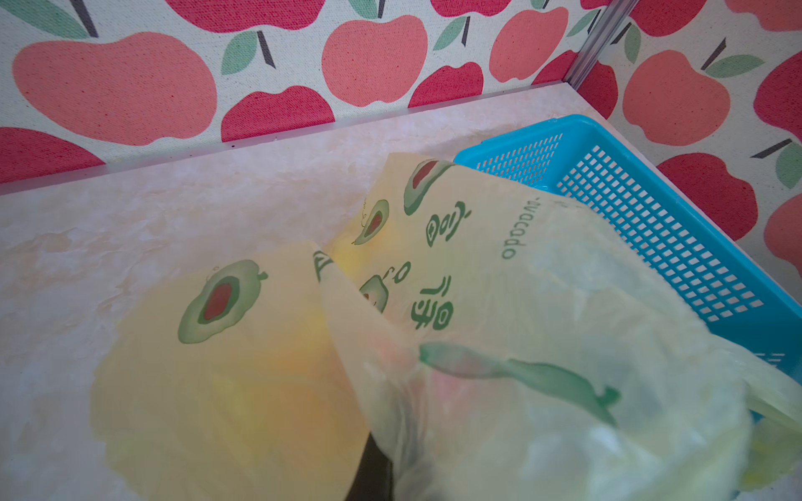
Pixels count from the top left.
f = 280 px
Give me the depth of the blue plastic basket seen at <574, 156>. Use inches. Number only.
17.3

